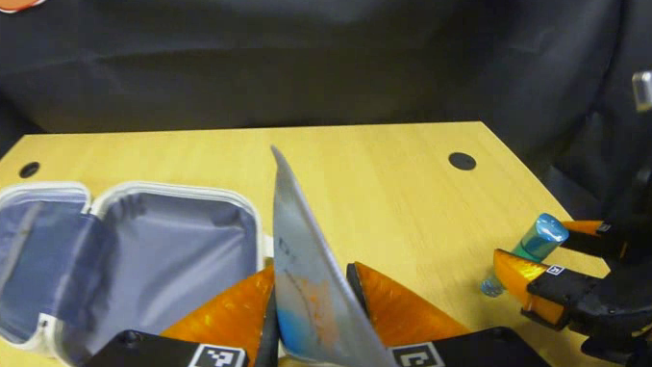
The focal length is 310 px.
[request] Say the depth of the spot at pixel x=253, y=32.
[reply] 414 millimetres
[request] What's the depth to the spot at pixel x=319, y=330?
[reply] 95 millimetres
[request] Roughly how far is the spot at pixel x=488, y=181 from the spot at pixel x=253, y=32 in the actual scene?
[reply] 476 millimetres
[request] need distance the spot at pixel x=319, y=330 to the spot at pixel x=550, y=110
[reply] 784 millimetres
[request] How much distance lies between the spot at pixel x=561, y=105 and the spot at pixel x=257, y=284, point to point?
[reply] 806 millimetres
[request] Find the depth of the spot at pixel x=488, y=181.
[reply] 467 millimetres
